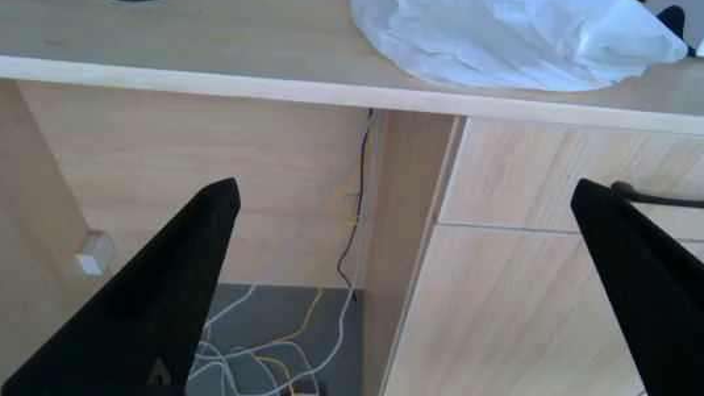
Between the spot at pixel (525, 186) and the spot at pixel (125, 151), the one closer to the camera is the spot at pixel (525, 186).
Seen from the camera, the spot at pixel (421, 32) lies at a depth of 32.7 cm.
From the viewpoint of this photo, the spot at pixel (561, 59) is 30.0 cm away.
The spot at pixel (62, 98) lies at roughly 84.1 cm from the camera.
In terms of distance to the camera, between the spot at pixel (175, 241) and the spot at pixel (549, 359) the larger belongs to the spot at pixel (549, 359).
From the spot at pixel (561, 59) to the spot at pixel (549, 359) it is 48.2 cm.
